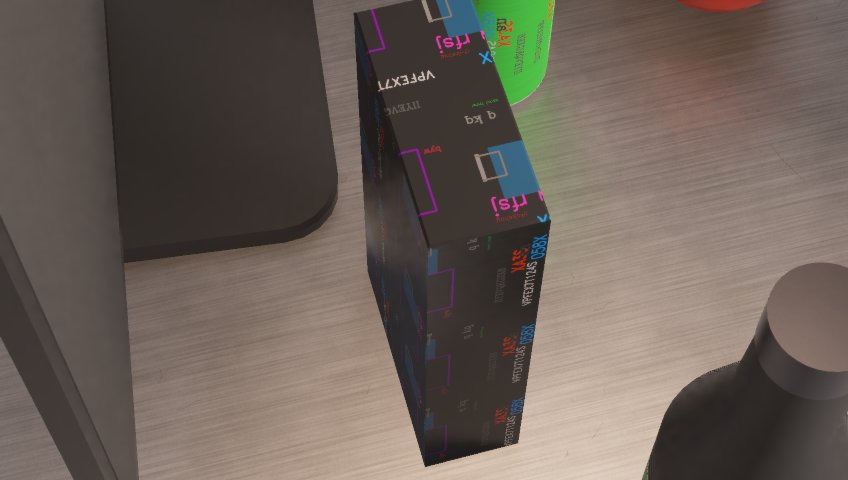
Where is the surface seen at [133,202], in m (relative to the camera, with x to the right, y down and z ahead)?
(-0.119, -0.015, 0.671)

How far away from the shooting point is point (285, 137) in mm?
686

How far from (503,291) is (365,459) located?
143 millimetres

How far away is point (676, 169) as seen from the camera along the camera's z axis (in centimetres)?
69.1

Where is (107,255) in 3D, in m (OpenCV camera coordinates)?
(-0.101, 0.005, 0.518)

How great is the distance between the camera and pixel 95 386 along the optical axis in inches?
17.75

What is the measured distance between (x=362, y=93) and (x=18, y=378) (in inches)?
7.93

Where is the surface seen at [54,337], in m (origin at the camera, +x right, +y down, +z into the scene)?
(-0.089, 0.023, 0.391)

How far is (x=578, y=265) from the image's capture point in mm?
669

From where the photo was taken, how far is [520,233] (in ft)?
1.574

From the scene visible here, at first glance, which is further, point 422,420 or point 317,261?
point 317,261

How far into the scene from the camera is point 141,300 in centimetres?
66.0

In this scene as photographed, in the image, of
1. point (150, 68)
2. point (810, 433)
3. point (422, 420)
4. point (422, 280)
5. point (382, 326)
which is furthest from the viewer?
point (150, 68)

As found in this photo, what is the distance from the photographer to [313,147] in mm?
684

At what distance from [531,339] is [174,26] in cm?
25.4

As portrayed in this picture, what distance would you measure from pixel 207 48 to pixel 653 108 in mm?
195

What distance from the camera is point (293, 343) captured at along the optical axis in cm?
65.1

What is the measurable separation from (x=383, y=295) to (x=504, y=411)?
0.068 metres

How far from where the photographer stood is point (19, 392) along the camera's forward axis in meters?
0.640

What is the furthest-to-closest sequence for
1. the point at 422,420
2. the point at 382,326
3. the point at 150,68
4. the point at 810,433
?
the point at 150,68
the point at 382,326
the point at 422,420
the point at 810,433

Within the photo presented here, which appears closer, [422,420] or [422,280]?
[422,280]

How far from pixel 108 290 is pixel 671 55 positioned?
12.27 inches

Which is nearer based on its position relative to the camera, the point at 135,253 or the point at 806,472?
the point at 806,472
